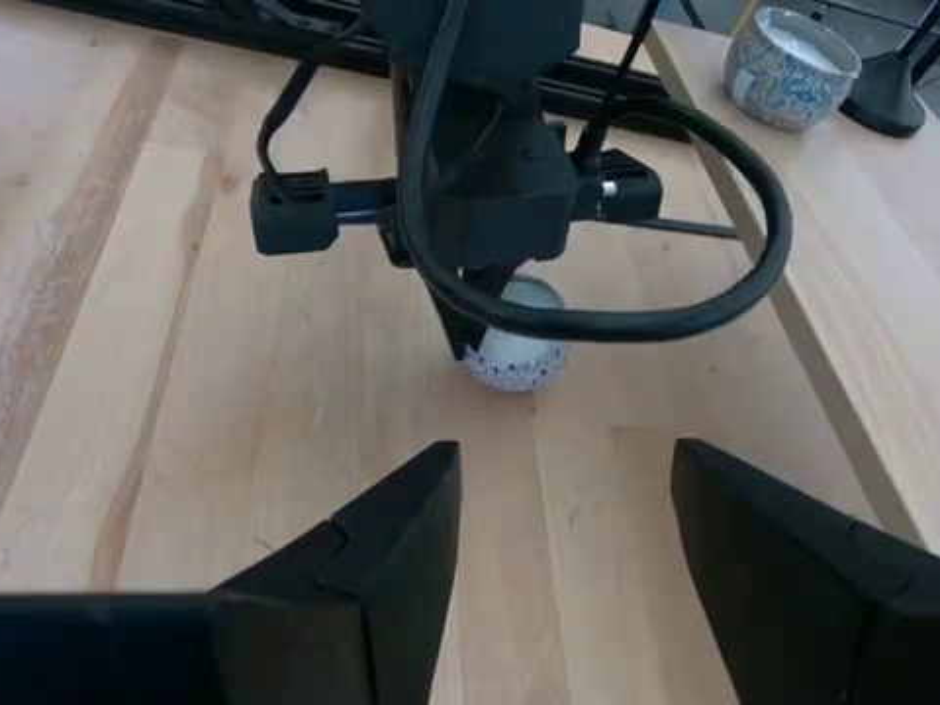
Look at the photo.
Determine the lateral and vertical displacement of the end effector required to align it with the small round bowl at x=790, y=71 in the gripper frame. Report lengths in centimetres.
12.3 right, 7.7 up
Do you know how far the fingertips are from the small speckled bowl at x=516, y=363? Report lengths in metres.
0.220
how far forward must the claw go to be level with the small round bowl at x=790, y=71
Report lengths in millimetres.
228
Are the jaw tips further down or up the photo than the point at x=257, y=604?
up
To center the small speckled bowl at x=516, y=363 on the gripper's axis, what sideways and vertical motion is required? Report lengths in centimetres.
0.5 left, 6.3 down
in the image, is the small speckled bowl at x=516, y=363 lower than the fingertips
no
